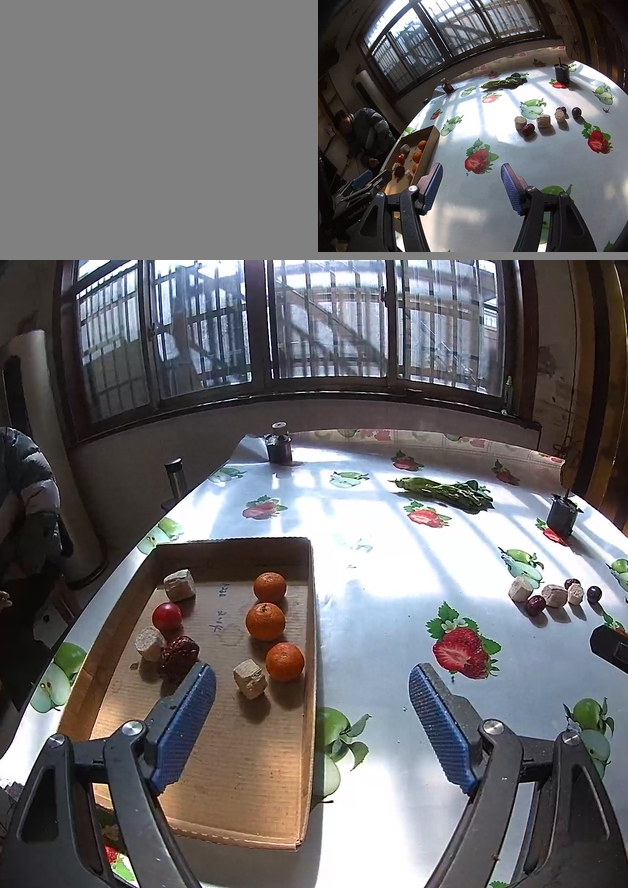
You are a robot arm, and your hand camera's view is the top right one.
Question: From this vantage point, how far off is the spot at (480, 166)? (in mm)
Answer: ~232 mm

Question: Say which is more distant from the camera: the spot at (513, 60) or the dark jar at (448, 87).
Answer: the dark jar at (448, 87)

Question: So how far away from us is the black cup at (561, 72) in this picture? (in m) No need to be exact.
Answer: ~0.27 m

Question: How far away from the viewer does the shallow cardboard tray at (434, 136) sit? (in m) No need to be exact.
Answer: ~0.36 m

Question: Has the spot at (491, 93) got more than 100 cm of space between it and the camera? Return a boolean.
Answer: false

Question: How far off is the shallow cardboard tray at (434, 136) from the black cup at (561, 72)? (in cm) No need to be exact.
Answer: ~48 cm

